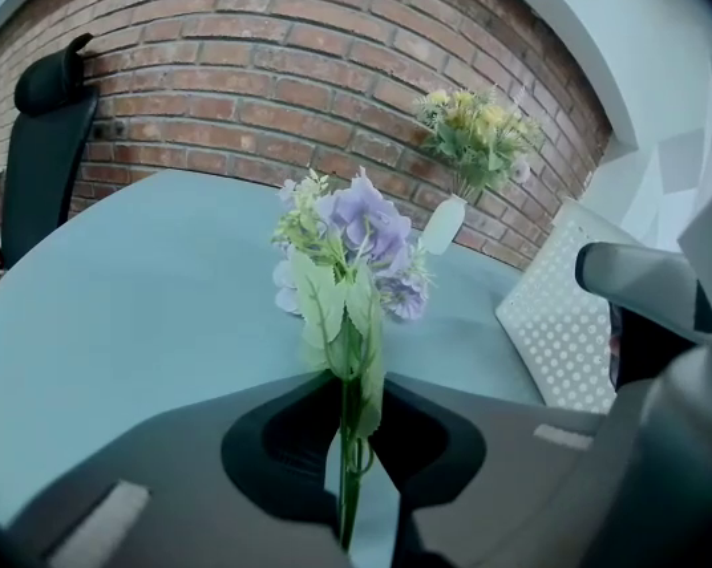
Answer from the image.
1. Estimate depth: the surface at 205,177.
A) 135.6 cm B) 84.9 cm C) 33.3 cm D) 53.2 cm
C
2. Camera distance of the surface at 181,397?
A) 9.7 cm B) 61.5 cm C) 17.9 cm D) 33.2 cm
A
3. depth of the surface at 344,177
A) 88.9 cm B) 40.6 cm
B
4. Give me the direct distance from the surface at 344,177 to the surface at 400,341.
A) 19.2 cm B) 10.1 cm C) 69.3 cm D) 36.5 cm
D
